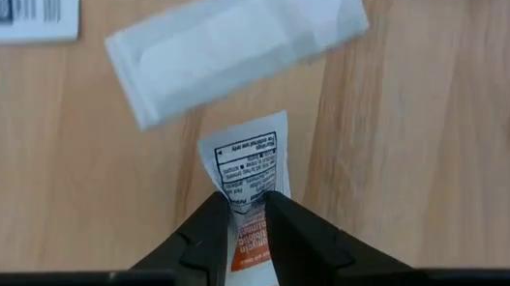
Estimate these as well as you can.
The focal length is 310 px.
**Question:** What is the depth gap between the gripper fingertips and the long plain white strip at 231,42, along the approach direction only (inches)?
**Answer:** About 0.8 in.

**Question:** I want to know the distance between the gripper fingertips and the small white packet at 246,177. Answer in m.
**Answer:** About 0.010 m.

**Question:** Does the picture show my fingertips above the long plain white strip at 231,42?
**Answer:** No.

